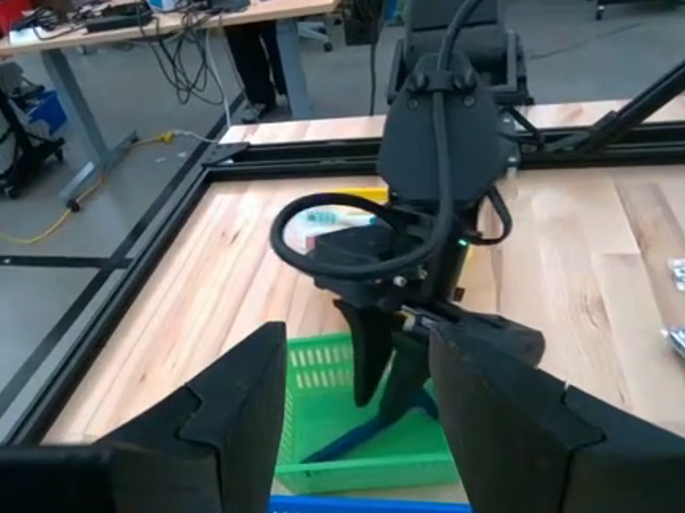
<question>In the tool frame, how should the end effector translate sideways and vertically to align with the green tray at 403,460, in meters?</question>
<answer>To center the green tray at 403,460 on the tool axis, the gripper moves 0.045 m right and 0.175 m down.</answer>
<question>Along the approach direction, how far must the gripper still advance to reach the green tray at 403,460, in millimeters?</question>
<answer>The fingertips would come level with the green tray at 403,460 after a forward move of 166 mm.</answer>
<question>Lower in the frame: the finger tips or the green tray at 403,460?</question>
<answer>The green tray at 403,460 is lower in the frame.</answer>
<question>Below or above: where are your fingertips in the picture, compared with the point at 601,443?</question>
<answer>The fingertips appear above the point at 601,443 in the picture.</answer>
